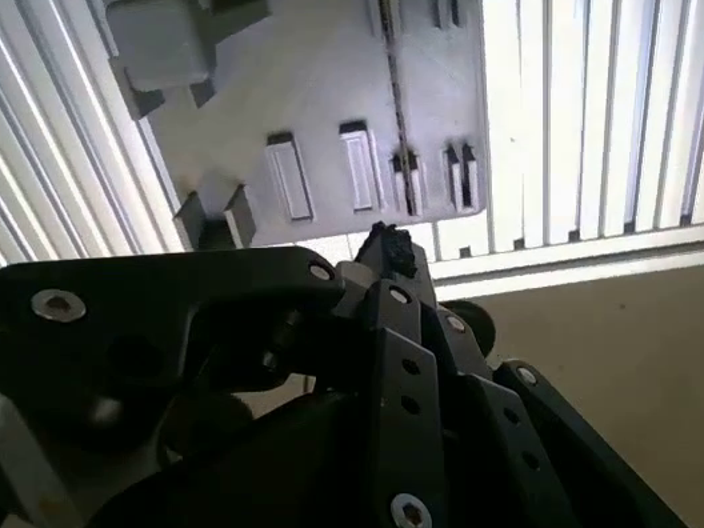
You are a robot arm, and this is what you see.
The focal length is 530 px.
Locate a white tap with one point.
I don't see any white tap in this image.
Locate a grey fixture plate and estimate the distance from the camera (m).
column 315, row 68, 0.32m
